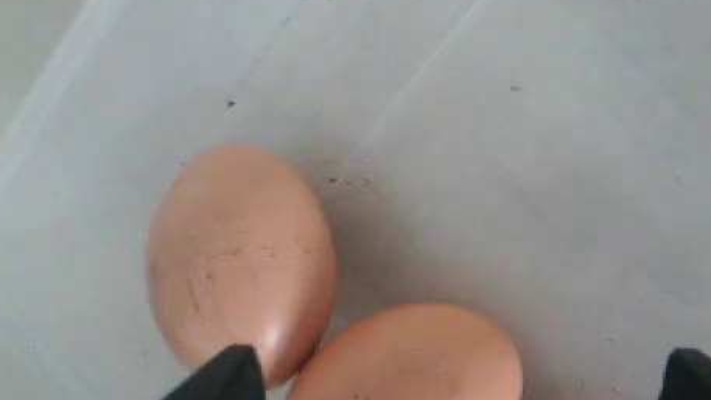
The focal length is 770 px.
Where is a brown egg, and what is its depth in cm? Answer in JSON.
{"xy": [243, 268], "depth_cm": 16.6}
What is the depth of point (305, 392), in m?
0.168
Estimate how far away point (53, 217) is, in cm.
23.9
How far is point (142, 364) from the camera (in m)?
0.239
